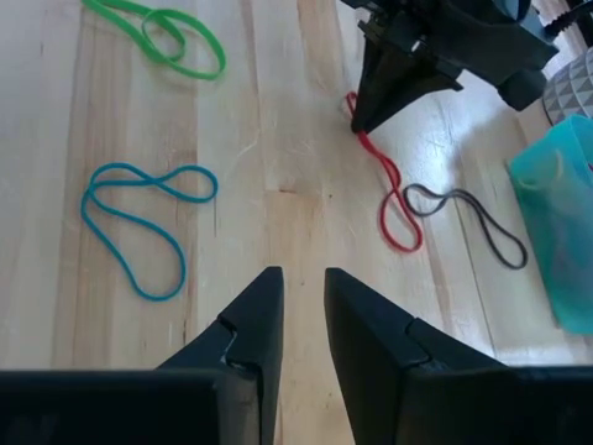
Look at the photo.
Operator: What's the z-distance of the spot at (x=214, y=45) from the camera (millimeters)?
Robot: 295 mm.
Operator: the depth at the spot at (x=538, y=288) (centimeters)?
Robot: 35.5 cm.
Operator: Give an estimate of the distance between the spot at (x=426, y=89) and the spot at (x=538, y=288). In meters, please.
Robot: 0.198 m.
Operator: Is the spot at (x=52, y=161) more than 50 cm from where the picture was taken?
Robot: No.
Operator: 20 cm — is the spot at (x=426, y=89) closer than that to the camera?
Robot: No.
